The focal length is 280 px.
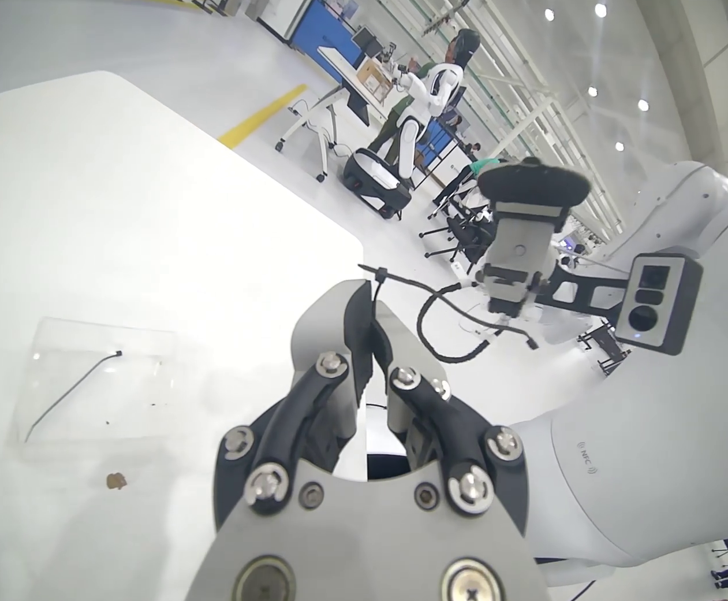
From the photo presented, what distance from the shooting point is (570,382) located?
3.390 m

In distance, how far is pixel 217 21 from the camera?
3.198 meters

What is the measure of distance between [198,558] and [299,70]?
5405 millimetres

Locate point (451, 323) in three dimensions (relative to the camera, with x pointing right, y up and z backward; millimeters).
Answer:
(815, -217, -2561)

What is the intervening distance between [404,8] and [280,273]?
599.9 cm

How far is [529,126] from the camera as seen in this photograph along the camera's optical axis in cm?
503.5

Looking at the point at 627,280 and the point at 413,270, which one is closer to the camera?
the point at 627,280

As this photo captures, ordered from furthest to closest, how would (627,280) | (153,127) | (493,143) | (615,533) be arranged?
(493,143)
(153,127)
(615,533)
(627,280)

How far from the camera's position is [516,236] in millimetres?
199

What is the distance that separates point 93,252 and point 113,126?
251mm

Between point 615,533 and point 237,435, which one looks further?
point 615,533

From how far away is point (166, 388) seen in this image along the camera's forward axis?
0.255m

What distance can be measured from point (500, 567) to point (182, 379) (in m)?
0.303

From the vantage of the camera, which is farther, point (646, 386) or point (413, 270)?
point (413, 270)

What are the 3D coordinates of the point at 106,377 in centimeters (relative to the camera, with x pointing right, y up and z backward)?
(-22.2, -6.6, -22.9)

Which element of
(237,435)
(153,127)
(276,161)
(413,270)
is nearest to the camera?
(237,435)

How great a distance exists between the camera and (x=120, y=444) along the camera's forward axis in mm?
210

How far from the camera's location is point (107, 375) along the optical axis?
23.0 centimetres

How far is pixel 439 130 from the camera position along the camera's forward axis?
4191mm

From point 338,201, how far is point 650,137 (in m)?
5.382

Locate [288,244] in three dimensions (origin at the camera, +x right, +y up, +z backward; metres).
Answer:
(-0.138, 0.103, -0.510)

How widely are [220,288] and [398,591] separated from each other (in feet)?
1.234

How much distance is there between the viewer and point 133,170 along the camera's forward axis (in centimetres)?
36.8
